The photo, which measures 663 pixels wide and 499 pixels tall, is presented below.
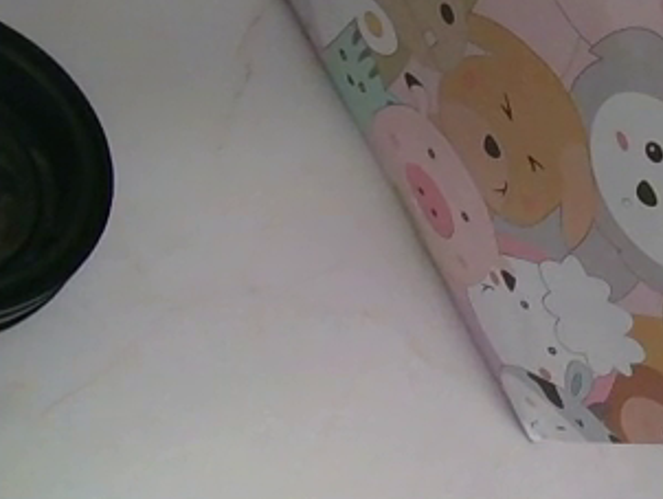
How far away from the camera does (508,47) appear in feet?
0.76

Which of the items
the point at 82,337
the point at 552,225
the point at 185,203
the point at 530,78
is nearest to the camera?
the point at 530,78

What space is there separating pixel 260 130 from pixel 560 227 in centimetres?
12.4

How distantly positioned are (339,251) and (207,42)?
8.6cm

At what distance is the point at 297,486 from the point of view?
11.84 inches

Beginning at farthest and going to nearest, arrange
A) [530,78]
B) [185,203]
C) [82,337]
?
[185,203] → [82,337] → [530,78]

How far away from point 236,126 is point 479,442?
15.0cm

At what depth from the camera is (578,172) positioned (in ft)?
0.75

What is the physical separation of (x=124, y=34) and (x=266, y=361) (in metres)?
0.12

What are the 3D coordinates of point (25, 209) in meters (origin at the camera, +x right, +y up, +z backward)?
(-0.086, 0.011, -0.264)

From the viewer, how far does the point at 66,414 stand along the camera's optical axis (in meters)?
0.28

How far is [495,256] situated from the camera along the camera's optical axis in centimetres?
28.4

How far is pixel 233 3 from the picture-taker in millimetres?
329

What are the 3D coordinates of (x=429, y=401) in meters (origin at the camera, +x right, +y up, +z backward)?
(0.037, -0.058, -0.326)

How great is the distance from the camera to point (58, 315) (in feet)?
0.93

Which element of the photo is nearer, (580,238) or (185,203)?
(580,238)

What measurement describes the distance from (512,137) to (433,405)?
12.3 cm

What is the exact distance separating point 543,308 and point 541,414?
0.195 feet

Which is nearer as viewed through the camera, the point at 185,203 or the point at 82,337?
the point at 82,337

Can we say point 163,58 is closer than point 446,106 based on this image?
No

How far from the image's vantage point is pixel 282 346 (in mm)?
309

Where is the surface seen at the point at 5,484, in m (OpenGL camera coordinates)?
(-0.097, -0.071, -0.269)

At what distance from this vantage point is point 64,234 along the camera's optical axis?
0.25 metres
